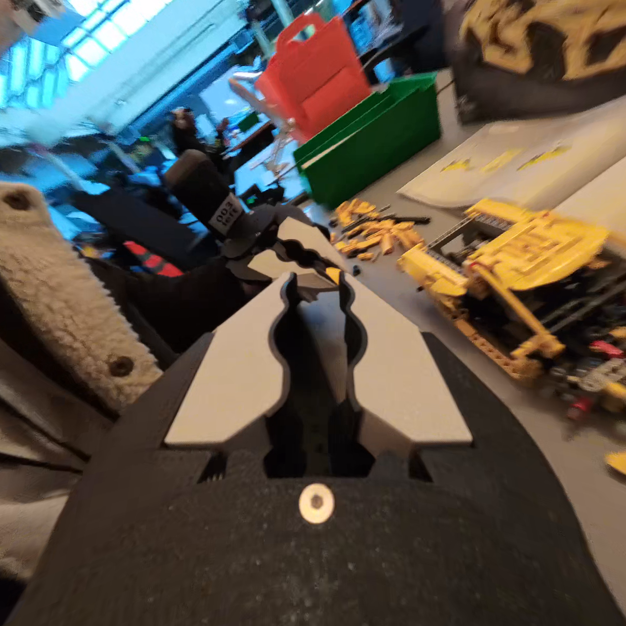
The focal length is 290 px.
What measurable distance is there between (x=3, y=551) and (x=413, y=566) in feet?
0.891

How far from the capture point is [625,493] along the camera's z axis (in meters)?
0.151

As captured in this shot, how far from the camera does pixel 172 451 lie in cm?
6.4

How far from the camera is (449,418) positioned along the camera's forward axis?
6.8cm

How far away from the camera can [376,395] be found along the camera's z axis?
0.242ft

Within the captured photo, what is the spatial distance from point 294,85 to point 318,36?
145 mm

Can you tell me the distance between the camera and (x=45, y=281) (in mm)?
226

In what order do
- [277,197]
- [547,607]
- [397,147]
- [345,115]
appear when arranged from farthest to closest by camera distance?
[277,197] > [345,115] > [397,147] > [547,607]

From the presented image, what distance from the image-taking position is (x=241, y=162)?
288.5 centimetres

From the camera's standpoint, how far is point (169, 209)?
3.825 m

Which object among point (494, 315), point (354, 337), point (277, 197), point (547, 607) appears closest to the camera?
point (547, 607)

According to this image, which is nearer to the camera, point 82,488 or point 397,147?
point 82,488

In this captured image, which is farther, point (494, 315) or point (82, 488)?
point (494, 315)

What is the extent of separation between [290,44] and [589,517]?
120.7 centimetres

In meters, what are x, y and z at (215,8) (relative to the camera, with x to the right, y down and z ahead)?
(-1.656, -5.253, 4.842)

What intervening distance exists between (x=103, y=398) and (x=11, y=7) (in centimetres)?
578.6

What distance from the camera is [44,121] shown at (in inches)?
192.81

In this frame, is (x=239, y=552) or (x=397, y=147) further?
(x=397, y=147)

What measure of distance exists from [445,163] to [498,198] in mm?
208

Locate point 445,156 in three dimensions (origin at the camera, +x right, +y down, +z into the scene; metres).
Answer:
(0.235, -0.278, 0.490)

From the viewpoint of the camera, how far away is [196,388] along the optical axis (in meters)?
0.077

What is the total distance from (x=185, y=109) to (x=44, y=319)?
11.198ft

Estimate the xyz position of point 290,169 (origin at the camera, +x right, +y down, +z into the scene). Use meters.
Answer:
(-0.081, -0.527, 1.035)
